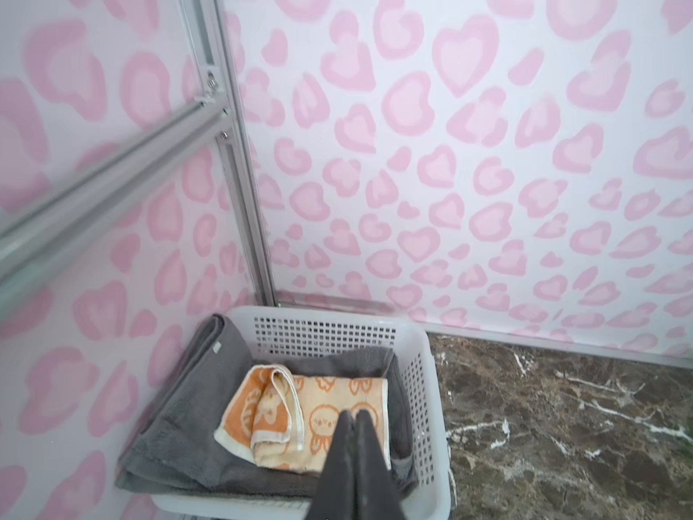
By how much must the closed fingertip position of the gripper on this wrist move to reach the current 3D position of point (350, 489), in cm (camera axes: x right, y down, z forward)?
(0.0, -0.4, -3.0)

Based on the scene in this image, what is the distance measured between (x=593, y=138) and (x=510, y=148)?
0.322 ft

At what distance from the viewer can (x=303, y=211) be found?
0.504m

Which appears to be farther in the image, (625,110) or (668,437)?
(668,437)

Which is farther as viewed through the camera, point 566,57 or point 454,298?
point 454,298

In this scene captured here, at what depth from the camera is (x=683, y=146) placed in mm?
357

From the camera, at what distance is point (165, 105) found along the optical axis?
309 millimetres

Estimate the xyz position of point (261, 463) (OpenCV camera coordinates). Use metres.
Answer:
(-0.110, 0.248, 0.383)

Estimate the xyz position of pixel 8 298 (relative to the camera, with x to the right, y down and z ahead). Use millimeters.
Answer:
(-212, 22, 187)

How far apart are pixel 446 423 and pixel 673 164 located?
0.464 meters

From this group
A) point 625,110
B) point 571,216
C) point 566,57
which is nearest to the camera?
point 566,57

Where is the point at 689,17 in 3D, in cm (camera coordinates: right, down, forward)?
(34.6, -22.9, 28.6)

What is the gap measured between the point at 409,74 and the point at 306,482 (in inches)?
19.67

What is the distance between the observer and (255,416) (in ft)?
1.343

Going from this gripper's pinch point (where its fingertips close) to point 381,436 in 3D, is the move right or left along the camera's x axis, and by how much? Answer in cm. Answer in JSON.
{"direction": "right", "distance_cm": 4.6}

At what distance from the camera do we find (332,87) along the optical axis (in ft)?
1.228

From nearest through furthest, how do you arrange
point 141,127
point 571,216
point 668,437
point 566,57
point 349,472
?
point 349,472
point 141,127
point 566,57
point 571,216
point 668,437

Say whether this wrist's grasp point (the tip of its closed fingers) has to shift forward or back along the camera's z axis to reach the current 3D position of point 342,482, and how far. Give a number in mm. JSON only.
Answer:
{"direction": "back", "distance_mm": 29}

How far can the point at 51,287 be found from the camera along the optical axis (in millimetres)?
230

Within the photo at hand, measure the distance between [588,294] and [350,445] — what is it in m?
0.635

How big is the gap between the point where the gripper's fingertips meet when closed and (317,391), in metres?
0.390

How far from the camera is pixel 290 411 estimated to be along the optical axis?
0.417m

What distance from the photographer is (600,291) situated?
518 millimetres

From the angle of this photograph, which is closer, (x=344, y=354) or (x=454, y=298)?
(x=344, y=354)

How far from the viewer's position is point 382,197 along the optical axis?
0.465m

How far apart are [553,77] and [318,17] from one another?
28.0 centimetres

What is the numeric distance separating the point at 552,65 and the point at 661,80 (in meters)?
0.122
